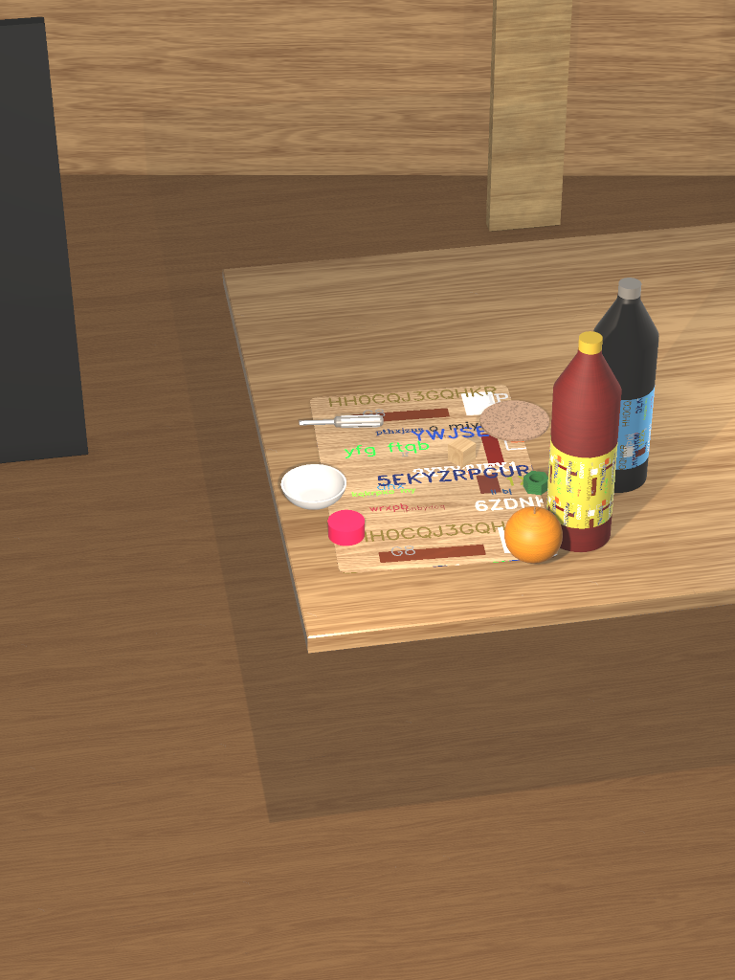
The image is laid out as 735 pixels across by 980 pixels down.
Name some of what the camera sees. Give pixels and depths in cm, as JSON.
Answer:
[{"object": "bottle", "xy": [634, 379], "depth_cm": 286.0}, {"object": "cube", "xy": [461, 451], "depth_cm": 300.3}]

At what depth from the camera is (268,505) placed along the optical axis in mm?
4469

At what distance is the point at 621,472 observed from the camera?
295.0cm

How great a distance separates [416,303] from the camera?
3380mm

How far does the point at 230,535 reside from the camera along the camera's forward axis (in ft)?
14.395

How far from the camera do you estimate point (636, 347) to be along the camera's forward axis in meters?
2.833

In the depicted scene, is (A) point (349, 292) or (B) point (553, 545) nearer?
(B) point (553, 545)

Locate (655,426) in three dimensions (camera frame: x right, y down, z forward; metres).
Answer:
(0.417, -0.092, 3.101)

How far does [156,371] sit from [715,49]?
1694 millimetres

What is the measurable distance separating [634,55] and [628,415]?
275.1cm

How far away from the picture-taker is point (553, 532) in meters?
2.804

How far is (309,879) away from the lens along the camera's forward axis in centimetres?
361.5

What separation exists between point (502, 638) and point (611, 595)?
1.340 m

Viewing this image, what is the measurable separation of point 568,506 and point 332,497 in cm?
34.2

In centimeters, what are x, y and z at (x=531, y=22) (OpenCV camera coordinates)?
(39.0, -111.1, 507.7)

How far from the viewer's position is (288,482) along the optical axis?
9.713ft

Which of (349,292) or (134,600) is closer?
(349,292)
